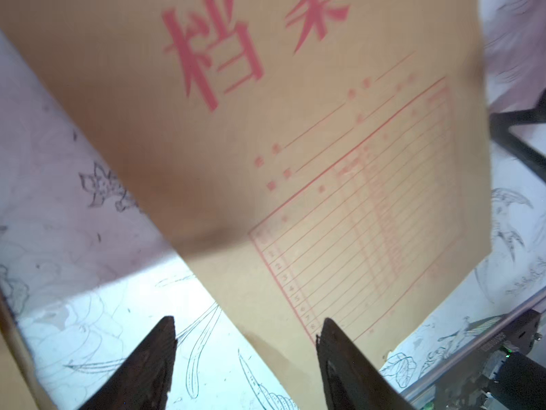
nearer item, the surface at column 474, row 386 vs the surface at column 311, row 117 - The surface at column 311, row 117
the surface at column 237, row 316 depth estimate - 14.5 centimetres
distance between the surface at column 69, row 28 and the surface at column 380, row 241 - 21.1 centimetres
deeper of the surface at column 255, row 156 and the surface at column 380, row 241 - The surface at column 380, row 241
